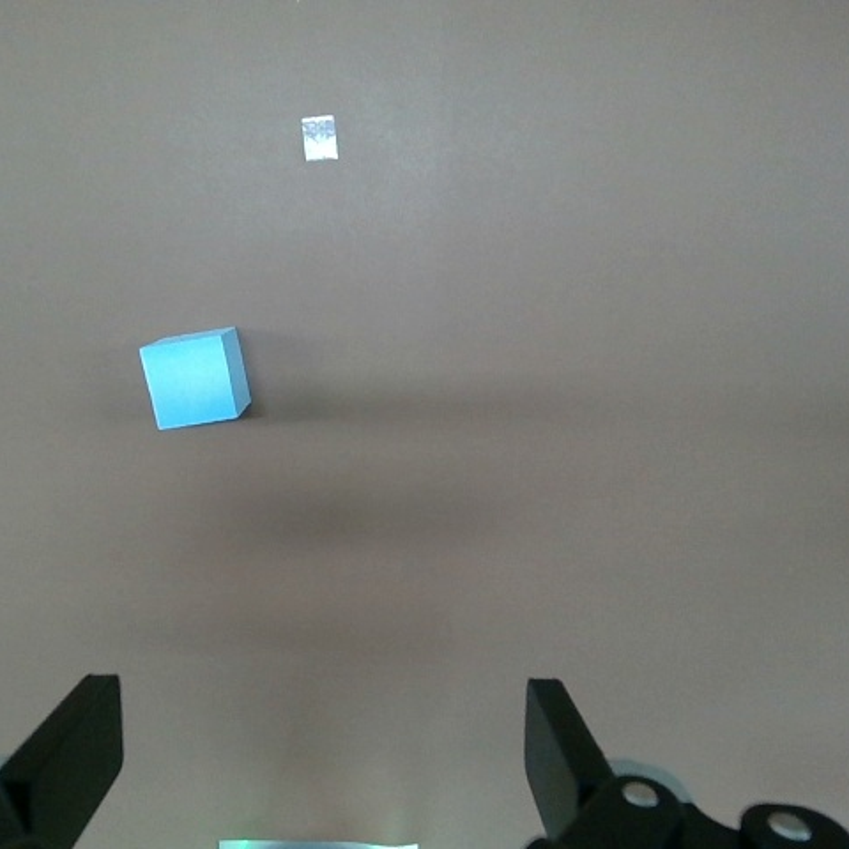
<question>gripper aperture needed for the blue block?
Options: 4.3 cm | 6.8 cm</question>
<answer>6.8 cm</answer>
